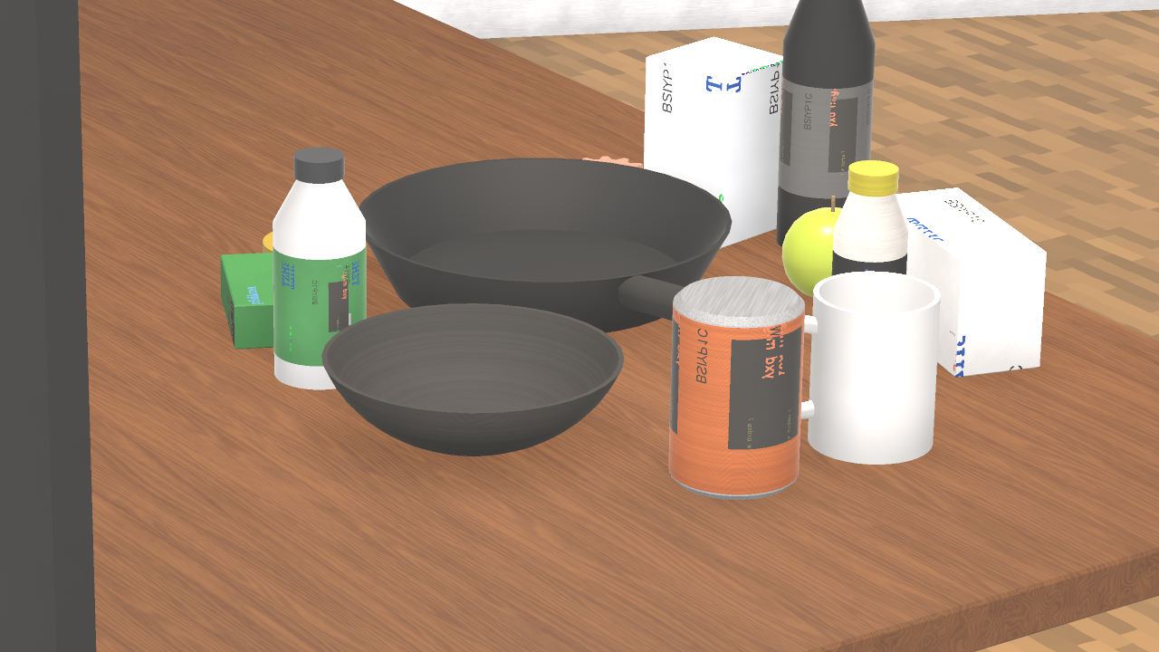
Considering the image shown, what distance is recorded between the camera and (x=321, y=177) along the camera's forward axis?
2.398 meters

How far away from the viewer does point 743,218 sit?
8.816ft

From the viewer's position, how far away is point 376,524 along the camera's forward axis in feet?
7.369

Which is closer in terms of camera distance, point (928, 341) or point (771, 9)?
point (928, 341)

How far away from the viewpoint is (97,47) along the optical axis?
121.16 inches

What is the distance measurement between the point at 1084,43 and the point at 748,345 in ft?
11.081

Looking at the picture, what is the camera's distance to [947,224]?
2.503 m

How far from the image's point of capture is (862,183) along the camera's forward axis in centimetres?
242.6

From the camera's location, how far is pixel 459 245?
2.663 m

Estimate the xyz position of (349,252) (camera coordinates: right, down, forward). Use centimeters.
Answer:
(-13.7, -4.4, 240.9)

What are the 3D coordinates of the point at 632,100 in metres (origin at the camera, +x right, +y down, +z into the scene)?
(0.069, -0.292, 5.277)

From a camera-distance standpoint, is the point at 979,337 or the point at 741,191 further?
the point at 741,191

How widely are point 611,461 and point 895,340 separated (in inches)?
6.97

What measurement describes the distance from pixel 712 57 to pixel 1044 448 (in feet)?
1.449

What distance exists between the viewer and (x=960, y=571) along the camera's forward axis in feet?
7.217

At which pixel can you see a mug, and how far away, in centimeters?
[873,367], 231.7 centimeters

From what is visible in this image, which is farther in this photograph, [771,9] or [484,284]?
[771,9]

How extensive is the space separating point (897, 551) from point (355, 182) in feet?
2.274
